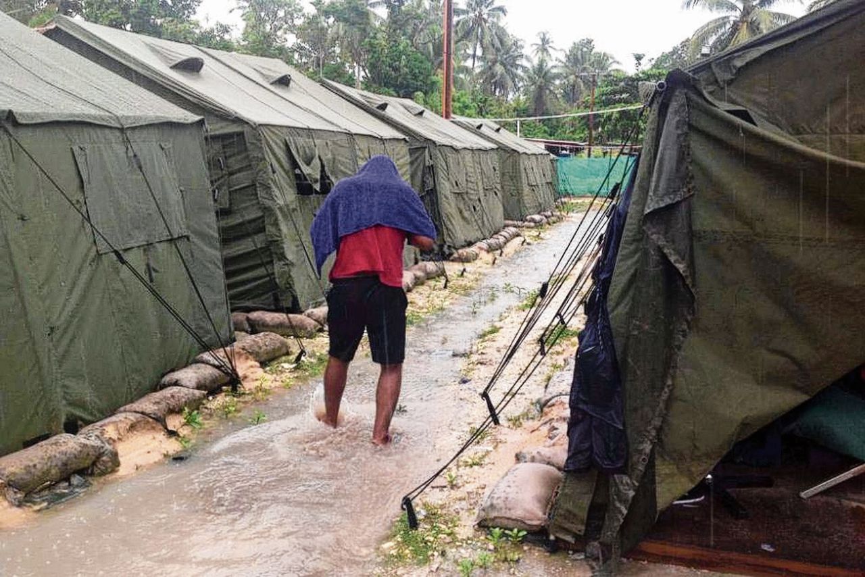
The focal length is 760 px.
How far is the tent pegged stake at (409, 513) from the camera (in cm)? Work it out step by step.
Edges: (404, 497), (415, 529)
Physical size ≈ 18.2 cm
Apparent size = √((415 - 404)² + (529 - 497)²) = 34 px
Distance from the camera = focal length · physical size / apparent size = 760 · 18.2 / 34 = 406.8 cm
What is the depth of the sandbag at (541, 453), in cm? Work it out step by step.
Edges: (515, 454), (567, 454)
Physical size ≈ 29.8 cm
Apparent size = 567 - 515 = 52 px
Distance from the camera = focal length · physical size / apparent size = 760 · 29.8 / 52 = 435.5 cm
